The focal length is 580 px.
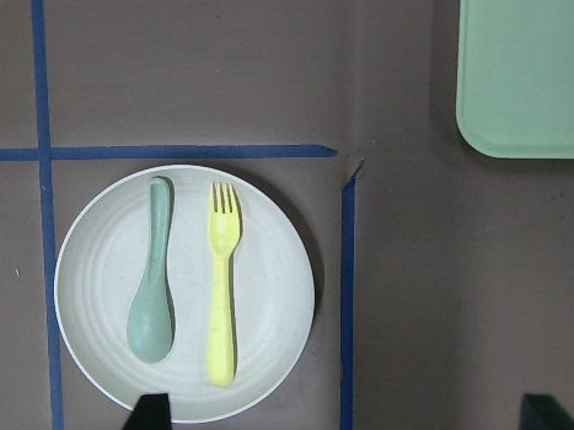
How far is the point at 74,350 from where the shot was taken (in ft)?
1.506

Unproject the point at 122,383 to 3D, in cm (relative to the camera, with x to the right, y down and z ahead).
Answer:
(-13.7, 14.1, 47.9)

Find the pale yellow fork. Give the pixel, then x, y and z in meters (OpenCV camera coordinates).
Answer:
(223, 299), at (-0.050, 0.067, 0.455)

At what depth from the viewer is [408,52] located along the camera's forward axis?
0.435m

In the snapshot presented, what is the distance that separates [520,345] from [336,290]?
0.499 feet

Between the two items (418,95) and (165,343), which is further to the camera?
(165,343)

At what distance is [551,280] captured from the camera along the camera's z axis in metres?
0.445

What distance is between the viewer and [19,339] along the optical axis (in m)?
0.484

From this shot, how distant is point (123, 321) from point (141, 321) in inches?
0.92

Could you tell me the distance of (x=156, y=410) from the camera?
0.127 meters

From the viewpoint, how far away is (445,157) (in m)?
0.441

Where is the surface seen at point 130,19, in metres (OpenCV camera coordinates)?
(-0.121, -0.152, 0.447)

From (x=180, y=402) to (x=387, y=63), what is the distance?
0.320 metres

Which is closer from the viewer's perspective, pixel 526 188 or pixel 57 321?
pixel 526 188

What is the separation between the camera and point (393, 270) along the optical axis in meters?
0.454

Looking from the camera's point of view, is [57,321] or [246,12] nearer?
[246,12]

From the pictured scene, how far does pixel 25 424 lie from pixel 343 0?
436mm

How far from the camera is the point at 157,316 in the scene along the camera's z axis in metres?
0.462

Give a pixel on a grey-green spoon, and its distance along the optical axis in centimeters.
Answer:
[154,299], 45.9 centimeters
